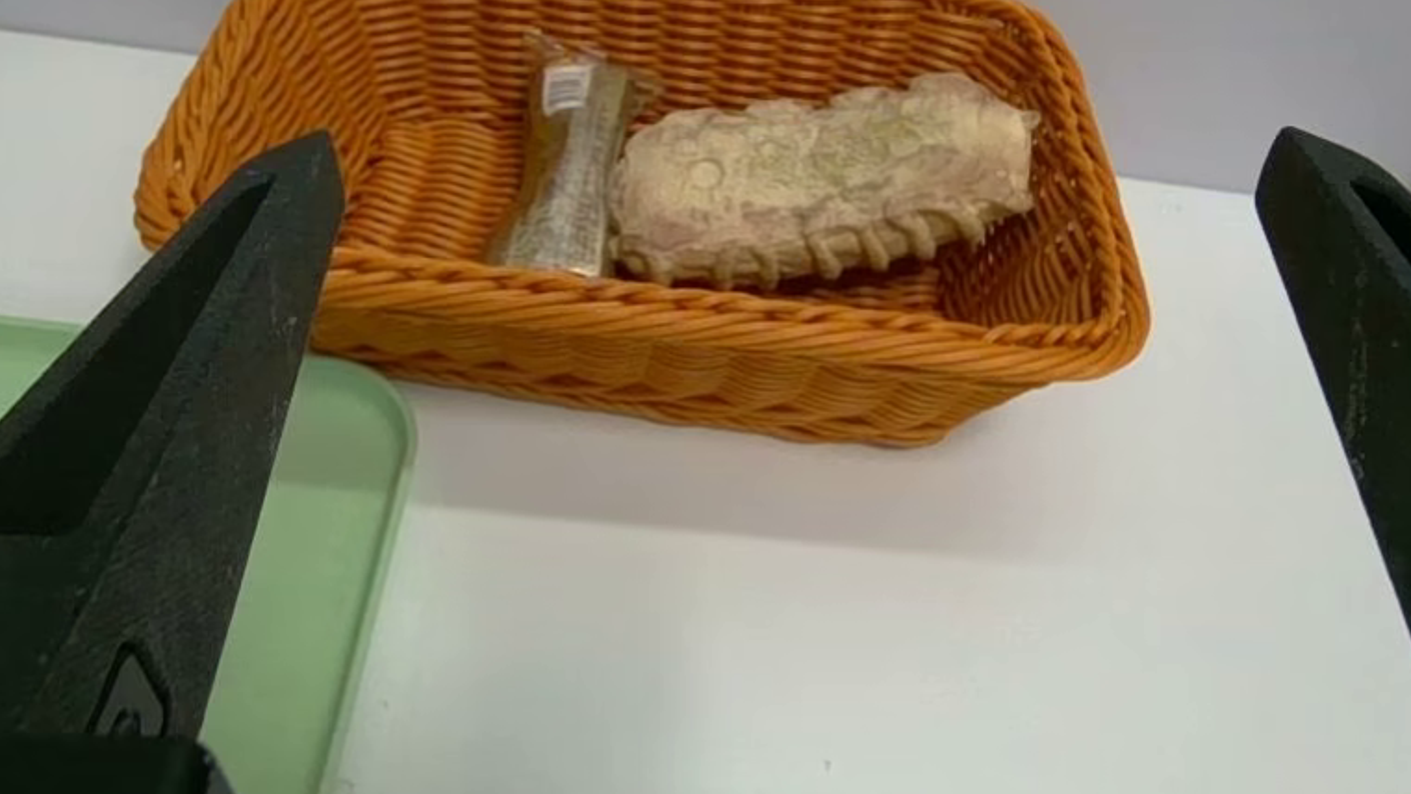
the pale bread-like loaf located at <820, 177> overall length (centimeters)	14
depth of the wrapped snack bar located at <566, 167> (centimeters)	41
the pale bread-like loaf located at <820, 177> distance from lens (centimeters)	42
